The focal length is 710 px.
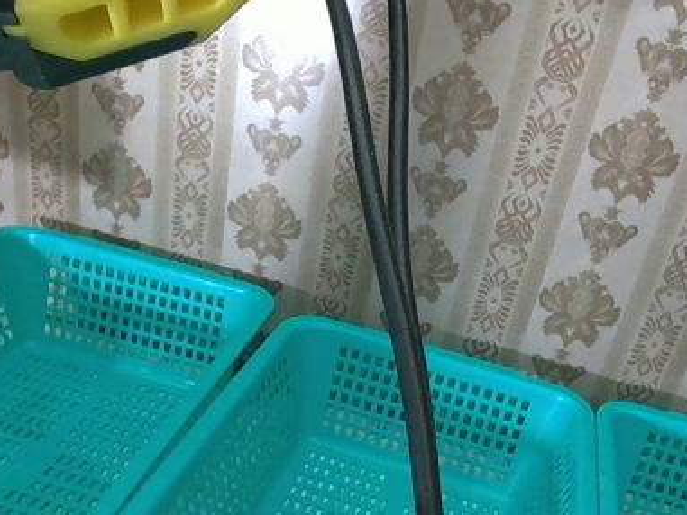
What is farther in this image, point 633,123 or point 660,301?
point 660,301

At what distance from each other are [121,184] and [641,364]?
1.600 ft

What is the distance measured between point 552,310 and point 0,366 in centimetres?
48.2

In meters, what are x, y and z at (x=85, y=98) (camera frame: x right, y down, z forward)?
(-0.219, -0.136, 0.643)

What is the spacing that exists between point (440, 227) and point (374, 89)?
0.124 meters

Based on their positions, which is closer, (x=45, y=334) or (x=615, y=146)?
(x=615, y=146)

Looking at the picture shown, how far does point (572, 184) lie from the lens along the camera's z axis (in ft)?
1.783

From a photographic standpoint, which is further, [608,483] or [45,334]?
[45,334]

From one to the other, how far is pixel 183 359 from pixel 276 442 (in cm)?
14.6

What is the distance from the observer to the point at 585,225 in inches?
21.74

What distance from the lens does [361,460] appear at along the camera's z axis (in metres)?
0.597

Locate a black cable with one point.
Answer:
(403,334)

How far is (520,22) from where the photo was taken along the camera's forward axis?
514mm

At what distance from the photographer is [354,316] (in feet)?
2.113

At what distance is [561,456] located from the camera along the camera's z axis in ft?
1.699

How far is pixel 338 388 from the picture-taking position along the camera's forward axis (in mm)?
605

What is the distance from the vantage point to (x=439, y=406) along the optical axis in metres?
0.583

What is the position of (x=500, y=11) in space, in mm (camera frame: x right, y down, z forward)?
(115, -178, 516)
